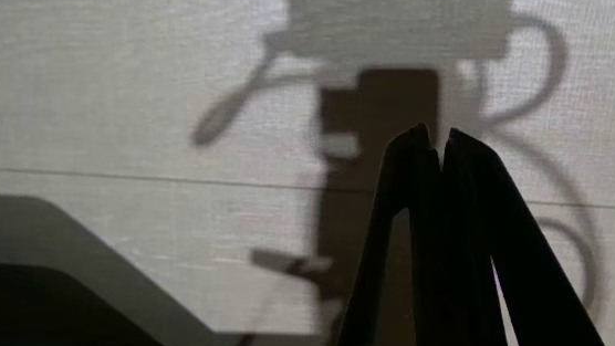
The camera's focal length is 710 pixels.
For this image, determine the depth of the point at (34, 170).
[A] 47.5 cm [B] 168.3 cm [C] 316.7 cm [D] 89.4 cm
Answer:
[A] 47.5 cm
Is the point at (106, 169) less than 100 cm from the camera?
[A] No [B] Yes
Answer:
[B] Yes
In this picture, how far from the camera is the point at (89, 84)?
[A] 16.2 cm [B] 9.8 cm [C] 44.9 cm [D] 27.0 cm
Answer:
[C] 44.9 cm
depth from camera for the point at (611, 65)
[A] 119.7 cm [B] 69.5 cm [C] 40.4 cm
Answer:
[C] 40.4 cm
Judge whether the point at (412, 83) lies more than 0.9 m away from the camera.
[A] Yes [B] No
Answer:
[B] No
